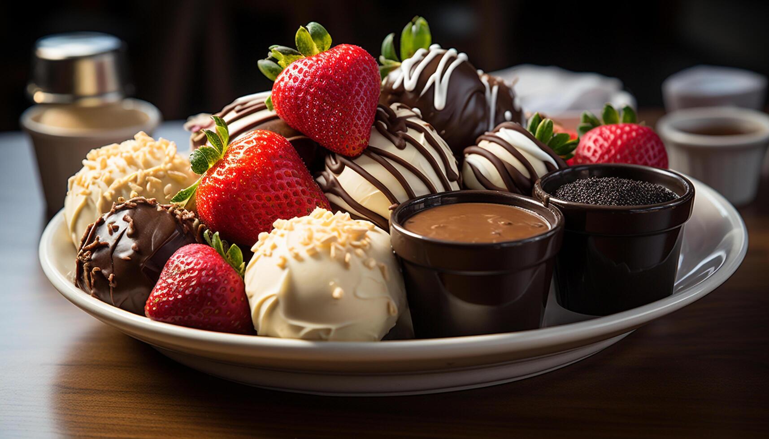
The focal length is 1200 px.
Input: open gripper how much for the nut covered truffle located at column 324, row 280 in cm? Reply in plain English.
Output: It measures about 5.6 centimeters.
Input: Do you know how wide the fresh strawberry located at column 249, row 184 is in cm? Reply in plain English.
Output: About 4.6 centimeters.
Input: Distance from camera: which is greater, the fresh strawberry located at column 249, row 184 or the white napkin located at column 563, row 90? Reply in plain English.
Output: The white napkin is deeper.
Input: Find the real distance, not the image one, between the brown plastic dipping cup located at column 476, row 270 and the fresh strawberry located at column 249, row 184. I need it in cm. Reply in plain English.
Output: roughly 10.2 centimeters
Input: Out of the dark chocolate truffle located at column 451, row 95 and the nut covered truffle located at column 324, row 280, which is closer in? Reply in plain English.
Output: The nut covered truffle, by the look of it.
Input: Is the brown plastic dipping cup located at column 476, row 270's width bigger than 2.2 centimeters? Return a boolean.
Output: true
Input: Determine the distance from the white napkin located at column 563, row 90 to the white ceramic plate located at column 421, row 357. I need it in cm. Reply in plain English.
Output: The distance is about 41.8 centimeters.
